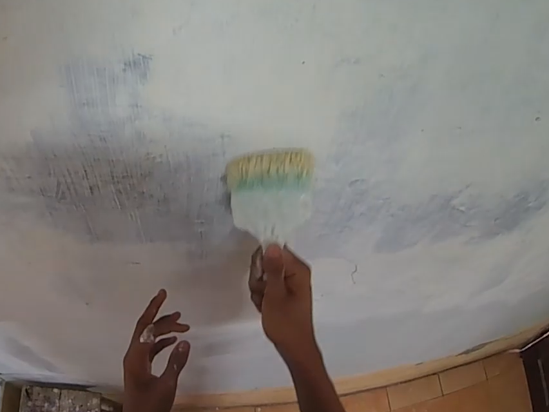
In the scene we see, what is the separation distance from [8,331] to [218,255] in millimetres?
533

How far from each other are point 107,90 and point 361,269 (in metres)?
0.421

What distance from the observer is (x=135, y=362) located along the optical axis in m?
0.405

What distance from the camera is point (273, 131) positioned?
0.317 meters

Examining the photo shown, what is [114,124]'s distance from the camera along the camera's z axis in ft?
0.922

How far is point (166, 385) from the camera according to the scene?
38.6 centimetres

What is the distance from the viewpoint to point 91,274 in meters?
0.464

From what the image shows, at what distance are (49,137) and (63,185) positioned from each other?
0.199 feet

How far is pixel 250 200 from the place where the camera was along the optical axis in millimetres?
353

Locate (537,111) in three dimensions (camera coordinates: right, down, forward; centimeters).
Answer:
(28.1, -8.9, 34.0)

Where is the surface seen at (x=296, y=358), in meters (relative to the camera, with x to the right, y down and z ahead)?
(0.028, 0.162, 0.401)

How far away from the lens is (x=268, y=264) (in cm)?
38.2

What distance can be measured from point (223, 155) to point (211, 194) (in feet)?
0.170

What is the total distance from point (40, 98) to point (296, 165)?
0.214m

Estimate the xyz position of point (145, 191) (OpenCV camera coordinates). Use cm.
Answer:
(-11.7, -1.3, 34.9)

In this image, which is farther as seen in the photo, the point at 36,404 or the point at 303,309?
the point at 36,404

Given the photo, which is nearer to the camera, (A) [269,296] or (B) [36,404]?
(A) [269,296]

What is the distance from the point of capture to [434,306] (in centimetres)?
77.6

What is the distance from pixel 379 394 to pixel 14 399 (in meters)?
1.445

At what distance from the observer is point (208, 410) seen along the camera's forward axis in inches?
55.82
